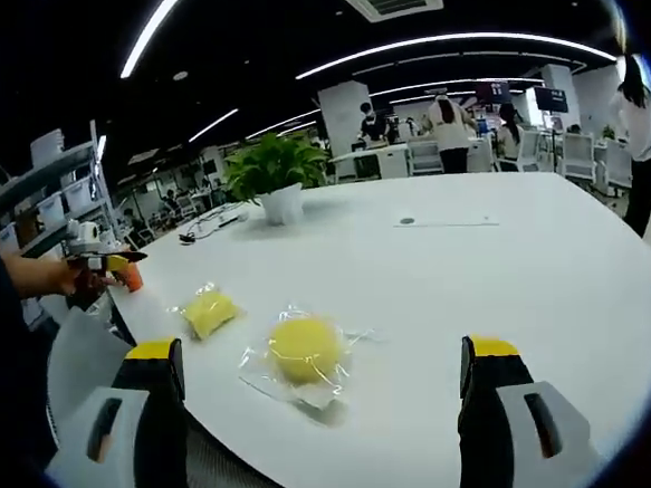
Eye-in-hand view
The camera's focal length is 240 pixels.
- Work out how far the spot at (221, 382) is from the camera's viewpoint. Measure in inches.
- 10.0 inches
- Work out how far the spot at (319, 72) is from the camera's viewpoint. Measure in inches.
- 151.8 inches
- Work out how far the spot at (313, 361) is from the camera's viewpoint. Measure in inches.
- 9.1 inches
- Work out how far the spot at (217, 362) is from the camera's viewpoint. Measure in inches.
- 11.5 inches
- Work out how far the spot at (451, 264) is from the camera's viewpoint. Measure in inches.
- 14.6 inches
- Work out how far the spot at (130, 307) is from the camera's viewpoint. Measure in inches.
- 20.2 inches
